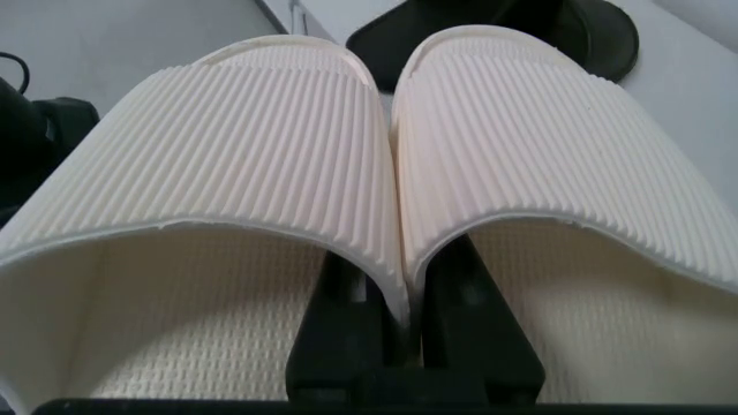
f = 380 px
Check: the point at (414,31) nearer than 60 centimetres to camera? yep
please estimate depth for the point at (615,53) 33.2 centimetres
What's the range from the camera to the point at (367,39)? 33.6 centimetres
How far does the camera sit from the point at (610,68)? 33.2 centimetres
